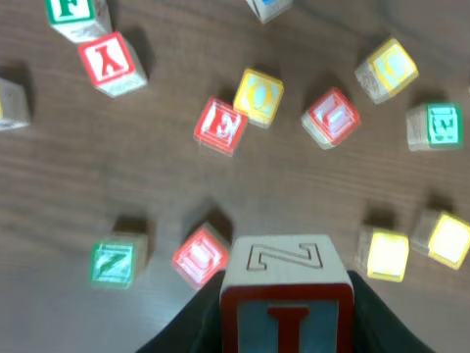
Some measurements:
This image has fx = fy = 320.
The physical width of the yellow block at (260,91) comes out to 3.0 centimetres.
